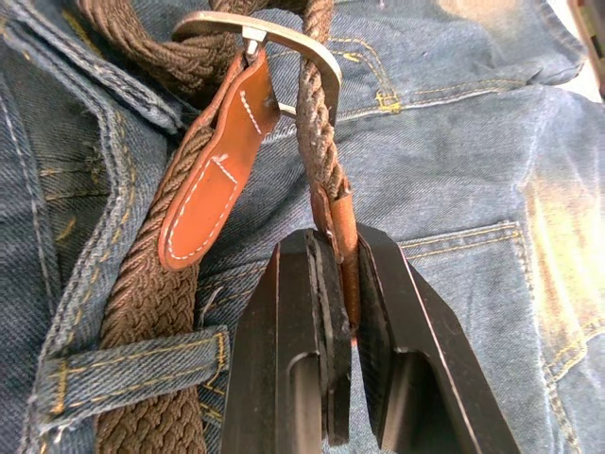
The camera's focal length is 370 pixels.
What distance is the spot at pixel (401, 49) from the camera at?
About 20.8 cm.
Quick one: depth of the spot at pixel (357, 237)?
Its depth is about 8.0 cm.
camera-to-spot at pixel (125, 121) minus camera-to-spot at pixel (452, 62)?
-14.9 cm.
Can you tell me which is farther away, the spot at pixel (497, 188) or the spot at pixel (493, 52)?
The spot at pixel (493, 52) is the farther one.
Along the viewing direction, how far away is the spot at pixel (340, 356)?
The spot at pixel (340, 356) sits about 6.6 cm away.
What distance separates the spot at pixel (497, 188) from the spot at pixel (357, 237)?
The distance is about 17.8 cm.
